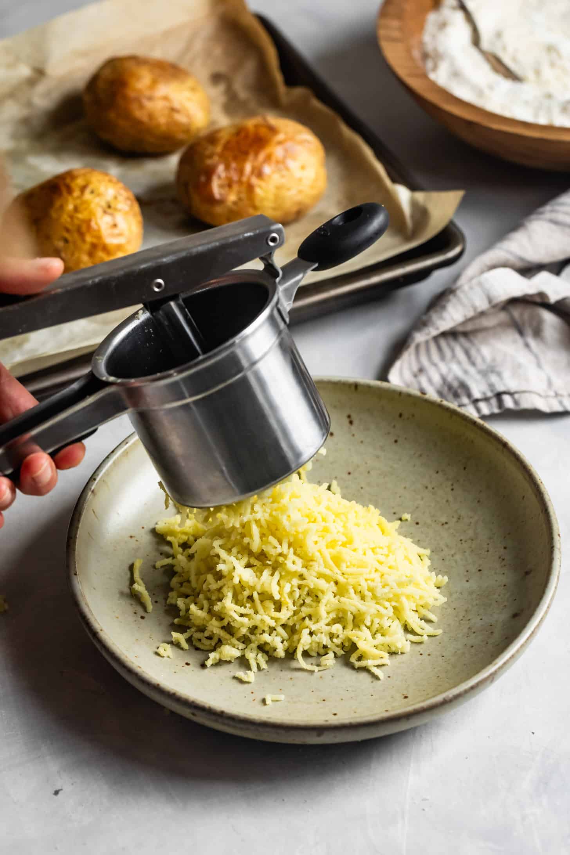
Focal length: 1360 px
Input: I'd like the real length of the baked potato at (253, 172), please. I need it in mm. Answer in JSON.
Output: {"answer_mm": 101}
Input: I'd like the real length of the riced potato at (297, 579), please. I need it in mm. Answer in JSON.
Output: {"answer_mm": 137}
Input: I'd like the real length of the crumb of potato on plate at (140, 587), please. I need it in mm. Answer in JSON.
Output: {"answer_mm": 25}
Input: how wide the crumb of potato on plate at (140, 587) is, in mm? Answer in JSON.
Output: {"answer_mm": 7}
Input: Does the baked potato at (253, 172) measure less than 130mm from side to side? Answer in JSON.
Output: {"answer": true}
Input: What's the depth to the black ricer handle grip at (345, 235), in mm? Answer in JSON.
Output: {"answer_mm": 635}
